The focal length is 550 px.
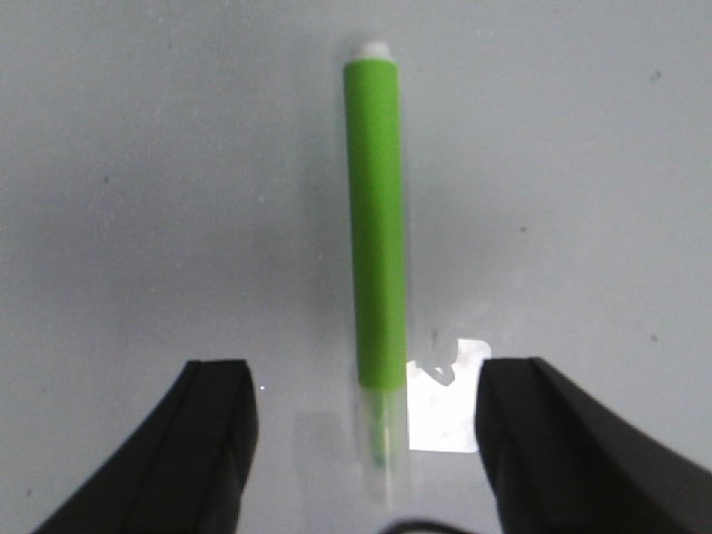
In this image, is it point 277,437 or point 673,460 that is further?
point 277,437

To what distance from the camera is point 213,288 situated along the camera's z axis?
0.17 meters

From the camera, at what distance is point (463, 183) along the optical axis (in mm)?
174

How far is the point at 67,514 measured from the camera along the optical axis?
7.3 cm

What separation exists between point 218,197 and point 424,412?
0.312ft

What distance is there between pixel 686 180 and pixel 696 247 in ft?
0.07

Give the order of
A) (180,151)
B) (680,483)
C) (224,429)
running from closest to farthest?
(680,483) < (224,429) < (180,151)

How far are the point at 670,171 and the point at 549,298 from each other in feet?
0.18

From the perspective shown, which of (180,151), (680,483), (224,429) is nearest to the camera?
(680,483)

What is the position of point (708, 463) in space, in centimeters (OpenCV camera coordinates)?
(11.9, 7.0, 18.4)

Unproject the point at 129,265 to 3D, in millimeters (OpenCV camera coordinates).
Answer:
(-69, 3, 171)

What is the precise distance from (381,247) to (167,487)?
100 mm

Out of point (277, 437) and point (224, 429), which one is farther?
point (277, 437)

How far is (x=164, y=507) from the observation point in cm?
7.8

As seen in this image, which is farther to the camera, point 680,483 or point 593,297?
point 593,297

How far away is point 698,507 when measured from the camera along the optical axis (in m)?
0.07

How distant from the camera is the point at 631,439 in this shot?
78mm

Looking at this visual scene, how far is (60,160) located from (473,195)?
0.419 feet

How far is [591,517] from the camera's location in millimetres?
71

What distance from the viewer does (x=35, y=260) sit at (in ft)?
0.56

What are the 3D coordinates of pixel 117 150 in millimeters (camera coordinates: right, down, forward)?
(-72, -32, 168)

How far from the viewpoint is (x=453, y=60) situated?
17.1cm

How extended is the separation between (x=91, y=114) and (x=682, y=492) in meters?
0.17
